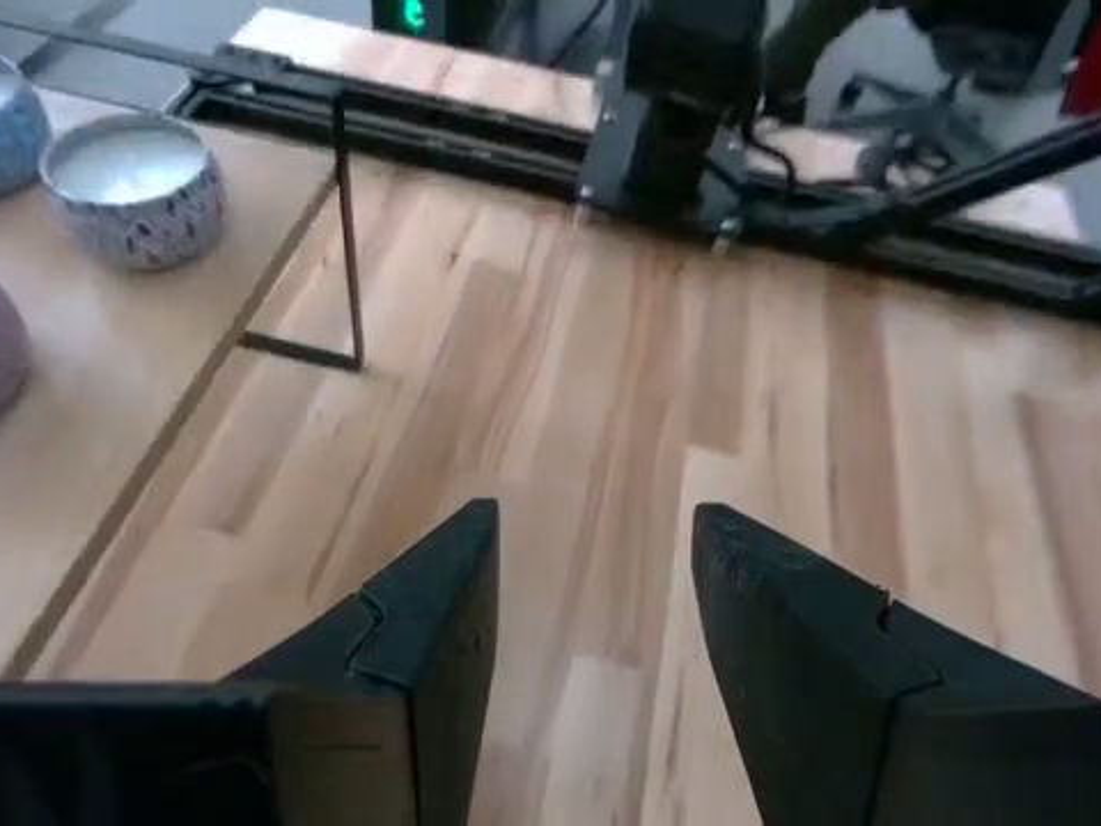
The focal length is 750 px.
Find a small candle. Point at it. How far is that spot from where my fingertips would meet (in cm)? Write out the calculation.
Where the fingertips would meet: at (601, 548), depth: about 11.0 cm
Small candle: at (131, 164), depth: about 27.6 cm
Forward = object depth - fingertip depth = 27.6 - 11.0 = 16.6 cm
Right of the fingertips: about -16.0 cm
Down from the fingertips: about -11.4 cm
Total distance = sqrt(forward^2 + right^2 + down^2) = sqrt(16.6^2 + (-16.0)^2 + (-11.4)^2) = 25.7 cm
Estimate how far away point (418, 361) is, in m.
0.467
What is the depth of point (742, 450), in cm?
45.5
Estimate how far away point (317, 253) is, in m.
0.514
